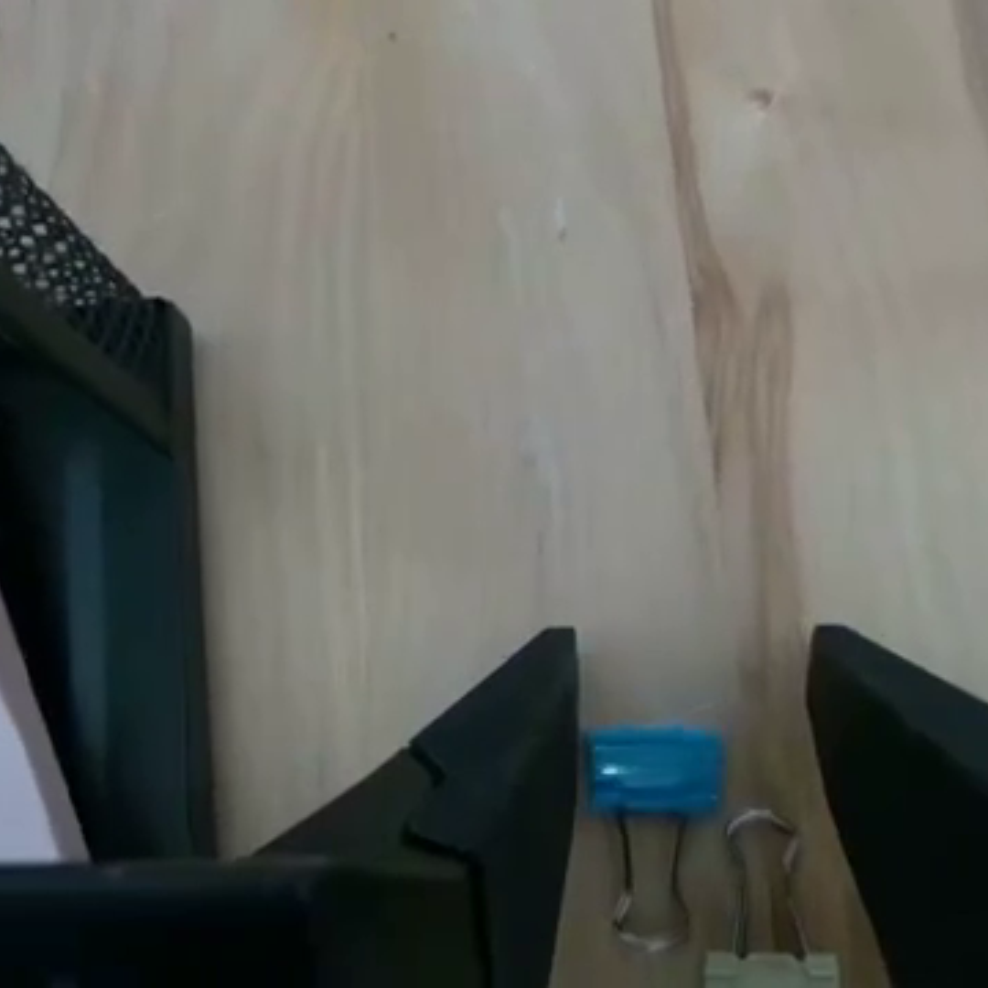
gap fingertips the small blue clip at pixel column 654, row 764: 1.3cm
